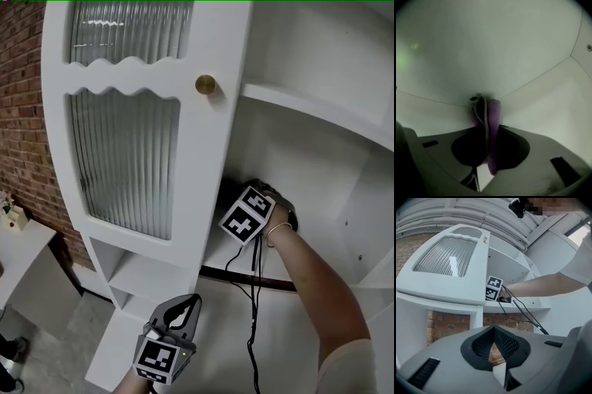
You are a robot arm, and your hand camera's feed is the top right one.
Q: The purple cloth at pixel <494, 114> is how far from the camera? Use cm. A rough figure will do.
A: Roughly 9 centimeters from the viewpoint.
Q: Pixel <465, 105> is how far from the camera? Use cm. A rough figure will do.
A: Roughly 11 centimeters from the viewpoint.
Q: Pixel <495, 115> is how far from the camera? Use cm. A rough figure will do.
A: Roughly 9 centimeters from the viewpoint.
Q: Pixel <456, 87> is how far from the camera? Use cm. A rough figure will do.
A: Roughly 7 centimeters from the viewpoint.
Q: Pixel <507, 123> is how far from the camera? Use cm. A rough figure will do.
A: Roughly 12 centimeters from the viewpoint.
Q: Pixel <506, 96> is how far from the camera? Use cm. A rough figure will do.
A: Roughly 14 centimeters from the viewpoint.
